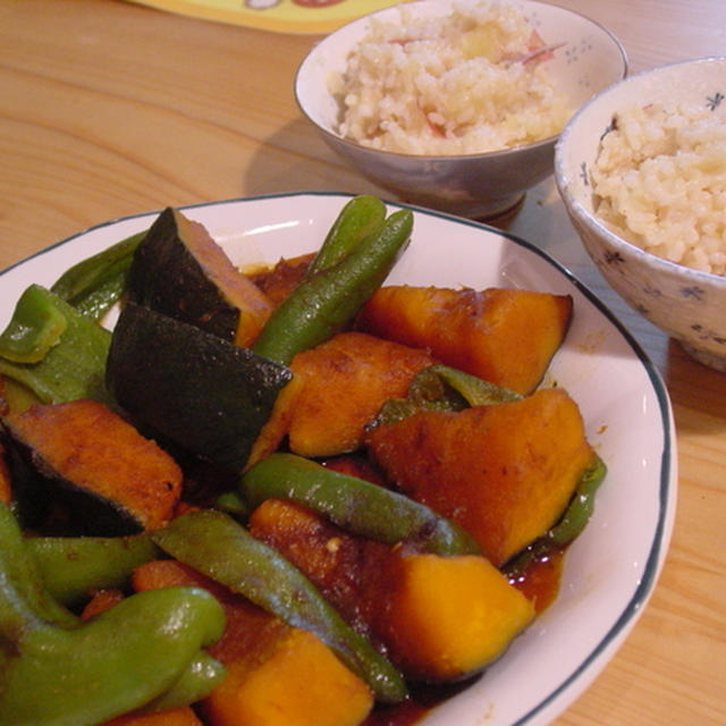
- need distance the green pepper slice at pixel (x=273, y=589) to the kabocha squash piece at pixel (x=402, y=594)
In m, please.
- That's roughly 0.024 meters.
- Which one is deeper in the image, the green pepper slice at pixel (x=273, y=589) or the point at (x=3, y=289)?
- The point at (x=3, y=289) sits farther back.
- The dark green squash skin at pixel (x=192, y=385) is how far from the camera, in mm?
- I'd say 252 millimeters.
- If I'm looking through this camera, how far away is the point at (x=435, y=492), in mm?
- Close to 242 millimeters.
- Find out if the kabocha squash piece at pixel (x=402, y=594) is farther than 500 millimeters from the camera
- No
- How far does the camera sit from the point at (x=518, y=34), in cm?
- It's 35.7 centimeters away.
